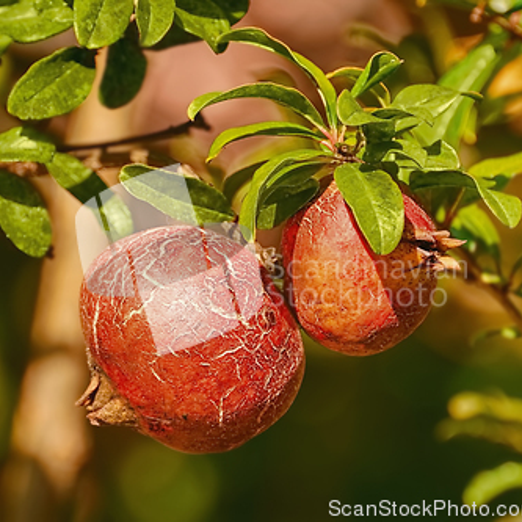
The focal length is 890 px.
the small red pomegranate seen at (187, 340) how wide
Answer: roughly 51 mm
